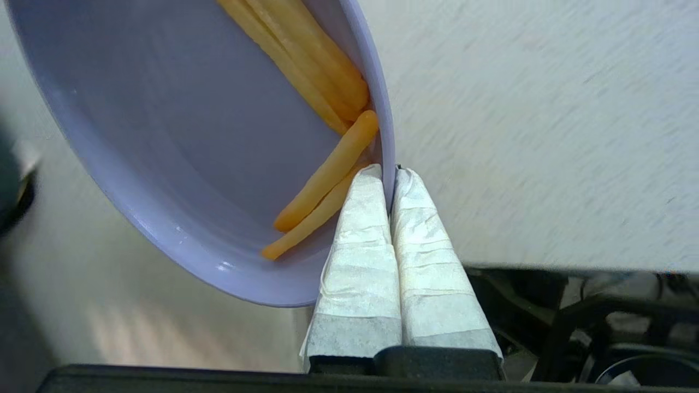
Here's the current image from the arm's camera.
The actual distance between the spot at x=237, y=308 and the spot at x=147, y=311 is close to 87 millimetres.
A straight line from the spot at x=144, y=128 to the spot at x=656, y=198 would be 325 millimetres long.
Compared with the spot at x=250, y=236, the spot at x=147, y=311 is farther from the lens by 91 millimetres.
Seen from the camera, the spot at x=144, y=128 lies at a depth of 209 millimetres.
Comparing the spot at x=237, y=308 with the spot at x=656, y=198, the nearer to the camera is the spot at x=656, y=198.
